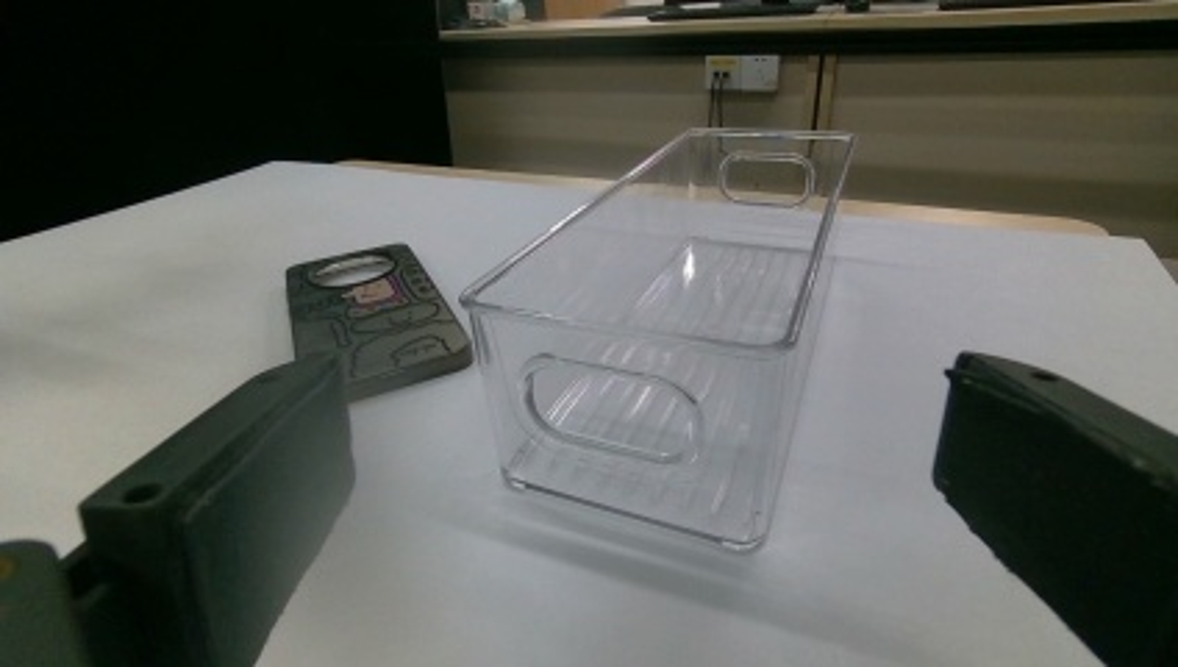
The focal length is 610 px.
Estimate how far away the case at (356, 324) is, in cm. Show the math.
True size ~ 7.7 cm
Endpoints: (292, 341), (446, 302)
Size in the image = sqrt((446 - 292)**2 + (341 - 302)**2) = 159 px
Depth = focal length * true size / size in the image = 610 * 7.7 / 159 = 29.5 cm
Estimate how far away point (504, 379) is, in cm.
19.0
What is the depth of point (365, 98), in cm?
125.6
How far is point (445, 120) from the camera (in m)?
1.479
